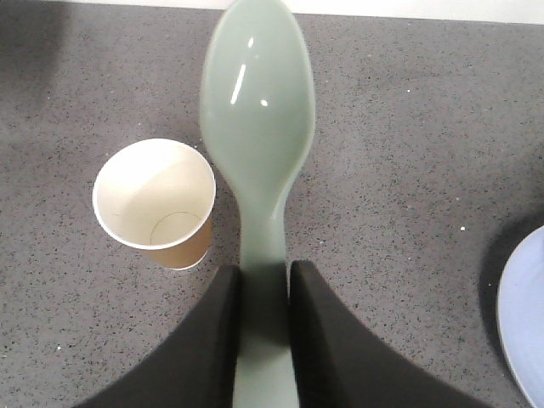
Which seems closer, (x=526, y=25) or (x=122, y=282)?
(x=122, y=282)

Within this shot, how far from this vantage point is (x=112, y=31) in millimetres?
536

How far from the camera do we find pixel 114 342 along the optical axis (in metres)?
0.379

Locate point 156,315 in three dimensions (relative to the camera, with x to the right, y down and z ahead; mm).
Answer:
(-97, 120, 389)

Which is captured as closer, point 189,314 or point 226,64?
point 189,314

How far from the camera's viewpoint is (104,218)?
30.2 cm

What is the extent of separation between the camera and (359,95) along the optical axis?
505 millimetres

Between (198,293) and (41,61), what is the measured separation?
13.76 inches

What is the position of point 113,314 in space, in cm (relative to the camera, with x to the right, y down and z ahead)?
(-13.7, 11.9, 38.9)

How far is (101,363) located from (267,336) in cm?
32.0

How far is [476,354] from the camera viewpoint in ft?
1.253

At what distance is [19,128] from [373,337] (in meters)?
0.501

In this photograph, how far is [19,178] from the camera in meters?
0.448

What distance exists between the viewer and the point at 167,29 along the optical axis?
21.22 inches

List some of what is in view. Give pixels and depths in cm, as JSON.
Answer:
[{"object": "tabletop", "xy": [408, 170], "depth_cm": 46.2}, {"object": "upright cup", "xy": [155, 205], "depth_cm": 39.7}, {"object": "pale mint spoon", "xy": [256, 119], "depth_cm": 14.9}]

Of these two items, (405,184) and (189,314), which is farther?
(405,184)

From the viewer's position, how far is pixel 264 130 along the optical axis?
0.480 feet

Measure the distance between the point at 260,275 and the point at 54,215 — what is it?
1.248 ft
